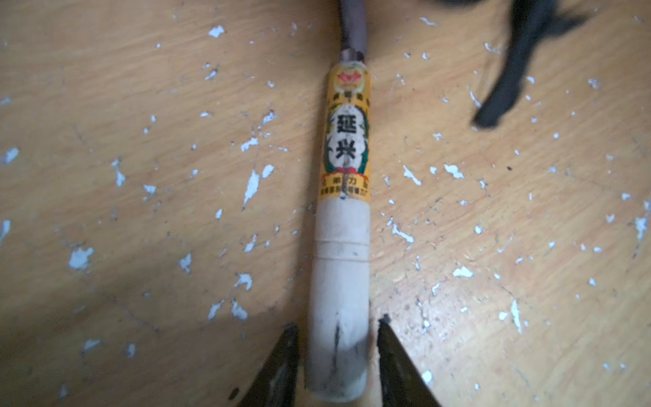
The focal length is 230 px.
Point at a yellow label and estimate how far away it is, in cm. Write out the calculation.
Location: (344, 160)
Edge pixels: (344, 197), (351, 62)
Size in pixels = √((351 − 344)² + (197 − 62)²) = 135 px
Physical size ≈ 5.9 cm
Depth = focal length × physical size / size in pixels = 230 × 5.9 / 135 = 10.1 cm
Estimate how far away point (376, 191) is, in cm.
11.4
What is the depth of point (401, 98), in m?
0.125
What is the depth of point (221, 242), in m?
0.101
